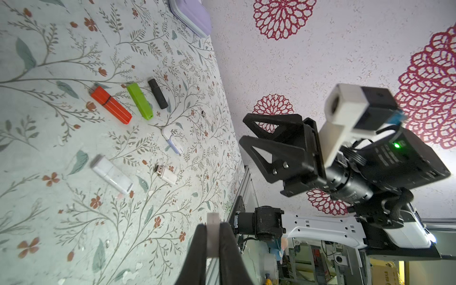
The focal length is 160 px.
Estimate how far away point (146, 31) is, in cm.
30.3
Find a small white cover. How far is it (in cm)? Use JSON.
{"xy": [213, 243], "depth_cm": 8.3}
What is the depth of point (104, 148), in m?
0.20
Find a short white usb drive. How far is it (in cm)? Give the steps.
Position in the image: (166, 174)
Edges: (156, 166), (176, 182)
Apparent size = sqrt((176 - 156)^2 + (182 - 166)^2) = 26 px
True size: about 4.7 cm
Distance = focal length * true size / apparent size = 160 * 4.7 / 26 = 28.9 cm
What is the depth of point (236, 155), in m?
0.67
